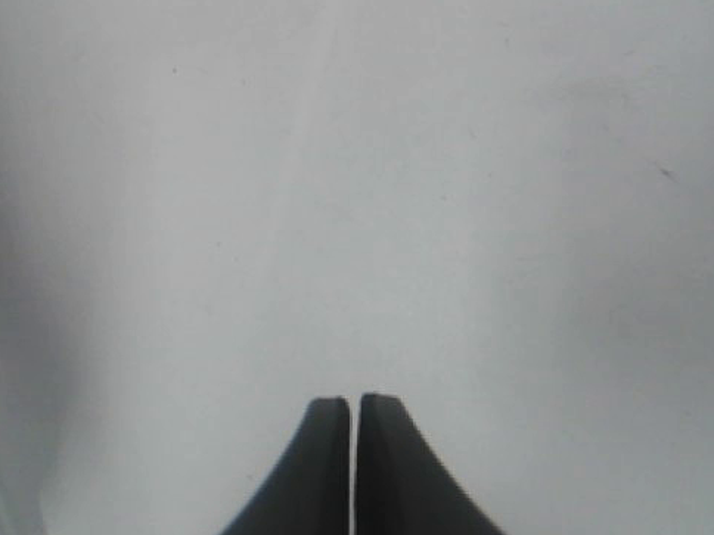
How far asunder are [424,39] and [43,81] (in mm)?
153

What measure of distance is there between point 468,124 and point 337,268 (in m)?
0.064

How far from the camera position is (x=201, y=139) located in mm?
265

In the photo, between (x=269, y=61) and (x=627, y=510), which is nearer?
(x=627, y=510)

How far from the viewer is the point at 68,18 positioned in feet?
0.925

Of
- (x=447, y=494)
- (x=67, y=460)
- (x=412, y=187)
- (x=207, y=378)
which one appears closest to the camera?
(x=447, y=494)

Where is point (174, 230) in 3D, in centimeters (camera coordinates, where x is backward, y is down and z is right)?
(-27.1, -1.4, -6.7)

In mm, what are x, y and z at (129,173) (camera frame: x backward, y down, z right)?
(-277, -36, -86)

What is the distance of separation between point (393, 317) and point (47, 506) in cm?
16.6

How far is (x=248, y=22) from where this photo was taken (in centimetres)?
25.6

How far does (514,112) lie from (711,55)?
0.181 ft

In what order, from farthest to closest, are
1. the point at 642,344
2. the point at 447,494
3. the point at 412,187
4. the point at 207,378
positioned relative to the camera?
the point at 207,378 > the point at 412,187 > the point at 642,344 > the point at 447,494

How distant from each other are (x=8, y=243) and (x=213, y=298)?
0.096 m

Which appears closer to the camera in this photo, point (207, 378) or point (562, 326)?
point (562, 326)

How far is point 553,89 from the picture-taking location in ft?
0.729

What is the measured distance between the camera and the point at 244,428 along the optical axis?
0.870ft

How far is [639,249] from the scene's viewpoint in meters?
0.217

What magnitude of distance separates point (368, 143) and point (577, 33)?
7.2cm

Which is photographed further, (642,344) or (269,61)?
(269,61)

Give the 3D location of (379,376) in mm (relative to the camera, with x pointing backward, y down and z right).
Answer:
(-246, 36, 8)

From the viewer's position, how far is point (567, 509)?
8.96 inches

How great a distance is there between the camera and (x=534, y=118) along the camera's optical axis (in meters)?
0.225

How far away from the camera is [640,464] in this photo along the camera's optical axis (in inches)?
8.65
